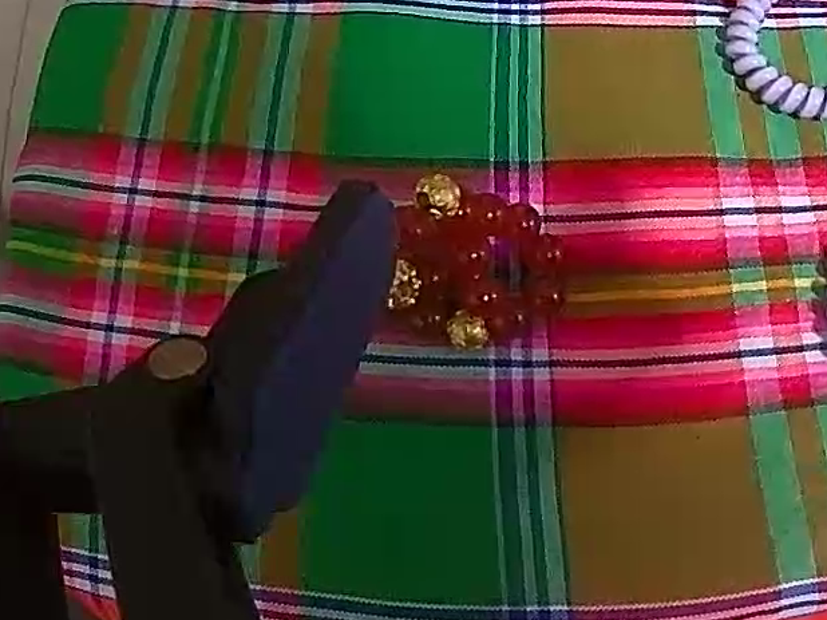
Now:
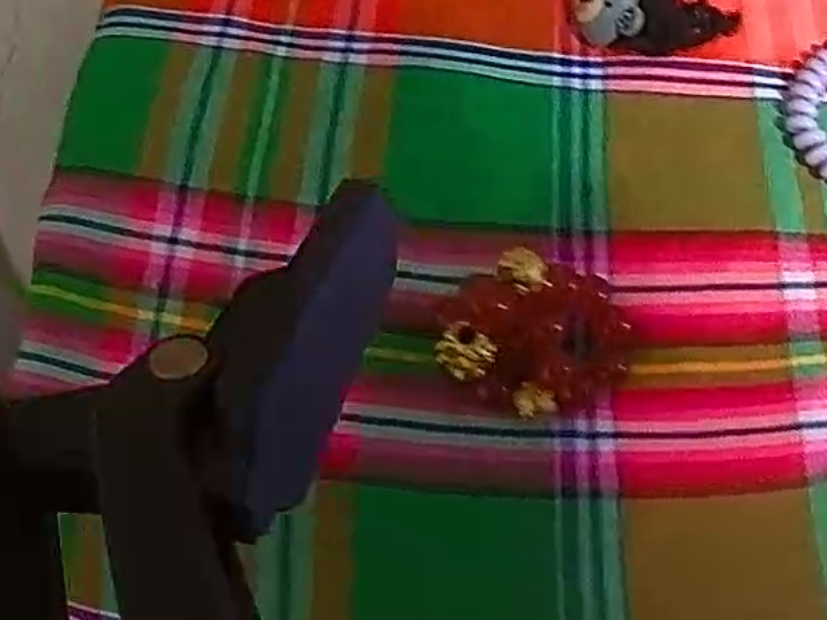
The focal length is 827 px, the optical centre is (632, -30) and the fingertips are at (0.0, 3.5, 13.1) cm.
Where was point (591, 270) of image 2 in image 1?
[526, 200]
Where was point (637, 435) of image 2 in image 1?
[575, 363]
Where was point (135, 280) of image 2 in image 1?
[99, 231]
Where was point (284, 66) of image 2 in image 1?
[235, 20]
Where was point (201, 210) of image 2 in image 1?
[158, 161]
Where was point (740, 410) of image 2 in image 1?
[680, 337]
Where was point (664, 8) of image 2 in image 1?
out of view
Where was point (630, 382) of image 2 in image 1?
[568, 310]
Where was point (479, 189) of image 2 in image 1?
[419, 125]
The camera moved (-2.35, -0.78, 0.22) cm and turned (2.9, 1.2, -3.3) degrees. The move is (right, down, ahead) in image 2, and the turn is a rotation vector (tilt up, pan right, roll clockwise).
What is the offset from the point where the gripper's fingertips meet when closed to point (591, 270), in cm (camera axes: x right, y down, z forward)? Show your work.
In image 1: (526, 200)
Lens distortion: small
Without the rotation = (526, 200) rotated by (-2.9, -1.2, 3.3) degrees = (492, 239)
Disparity in x = 492 - 591 = -99 px
Pixels from centre = 492 - 632 = -140 px
Depth = (focal length * move right - pixels from centre * move ahead) / disparity = (827 * (-2.35) - (-140) * 0.22) / (-99) = (-1943.45 - (-30.8)) / (-99) = -1912.65 / (-99) = 19.3 cm
Right of the camera ≈ -1.0 cm
Down from the camera ≈ 7.4 cm
Offset = (right, down, depth) - fingertips = (-1.0, 7.4, 19.3) - (0.0, 3.5, 13.1) = (-1.0, 3.9, 6.2) cm
Between the fingers? no
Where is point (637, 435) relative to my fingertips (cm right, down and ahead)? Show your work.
In image 1: (575, 363)
Lens distortion: too large to triangulate
Depth ≈ 16.4 cm
Right of the camera ≈ 0.1 cm
Down from the camera ≈ 10.4 cm
Offset = (right, down, depth) - fingertips = (0.1, 10.4, 16.4) - (0.0, 3.5, 13.1) = (0.1, 6.9, 3.3) cm
Between the fingers? no
